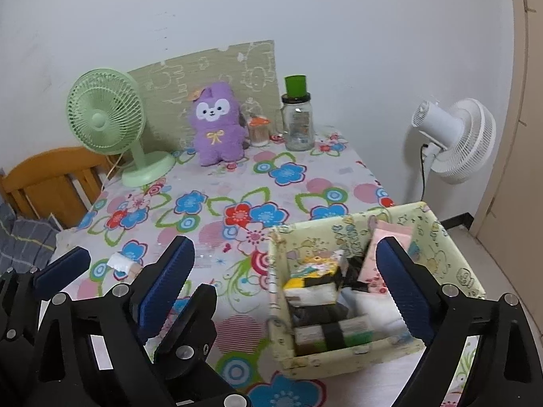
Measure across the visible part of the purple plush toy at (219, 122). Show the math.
Physical size ≈ 12.6 cm
Edges: (192, 127), (239, 119)
Size in pixels = √((239 - 192)² + (127 - 119)²) = 48 px
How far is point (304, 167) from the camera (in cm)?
56.3
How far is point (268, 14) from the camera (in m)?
0.572
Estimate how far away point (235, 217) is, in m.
0.439
